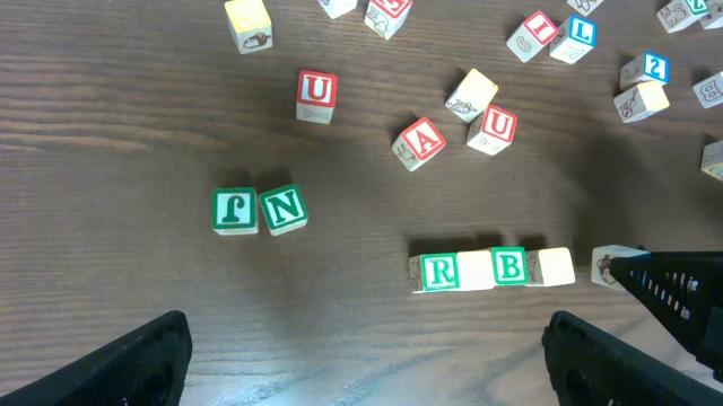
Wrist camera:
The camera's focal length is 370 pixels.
In tool terms, how much left/right and up/down until the tool tip points at the yellow cube near (250, 20)? Answer in a sentence.
Before approaching the yellow cube near (250, 20), the arm must first move 9.2 cm left and 7.5 cm up.
The green cube near (282, 202) left of the gripper?
Yes.
How much more forward travel do the fingers need to be level with the green cube near (282, 202)? Answer in a sentence.
Depth-wise, along the approach, the green cube near (282, 202) lies in front of the fingers by 17.1 cm.
